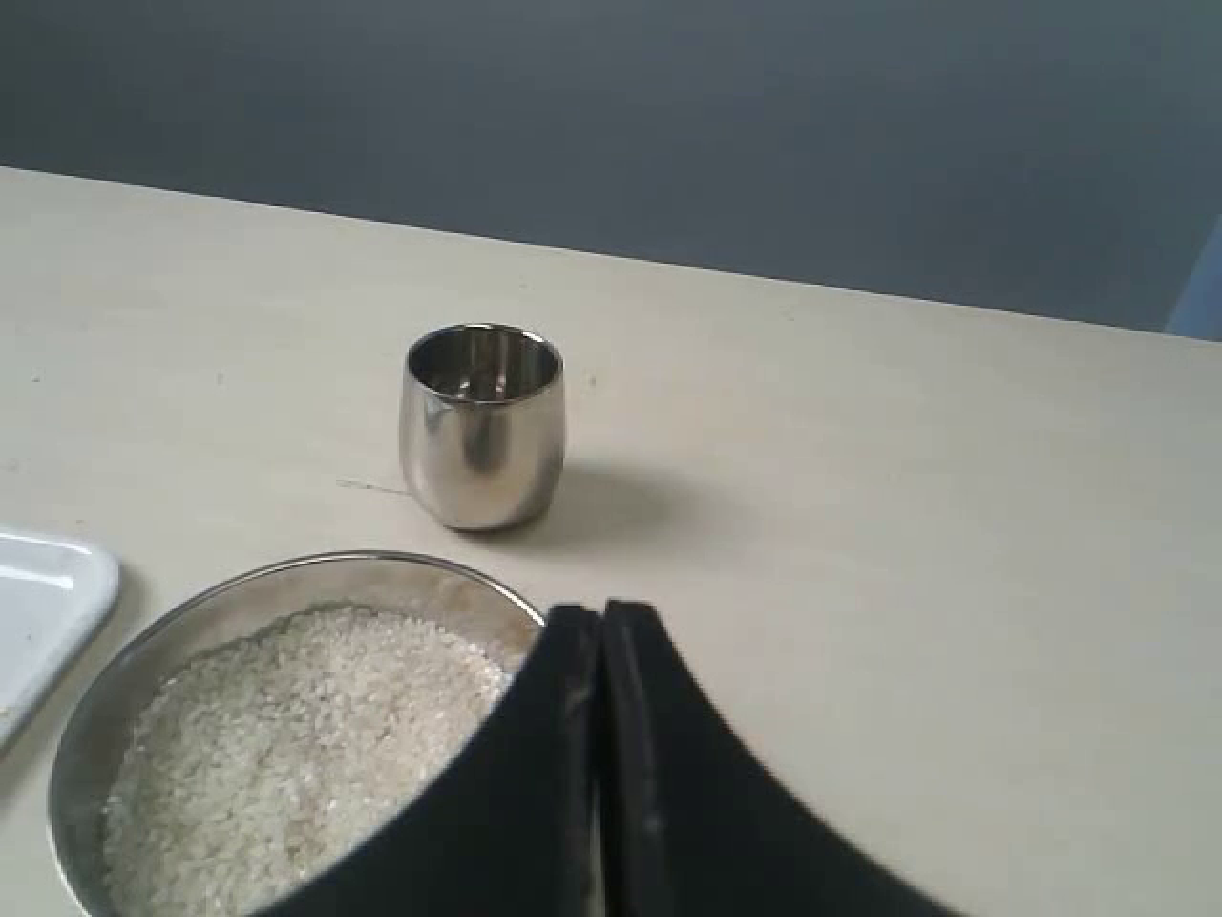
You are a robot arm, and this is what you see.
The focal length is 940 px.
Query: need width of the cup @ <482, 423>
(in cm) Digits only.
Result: 6.9
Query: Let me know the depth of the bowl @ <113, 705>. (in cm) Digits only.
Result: 26.4
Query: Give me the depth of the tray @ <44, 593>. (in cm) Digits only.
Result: 36.9
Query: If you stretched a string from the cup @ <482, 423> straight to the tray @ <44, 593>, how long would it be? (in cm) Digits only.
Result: 18.1
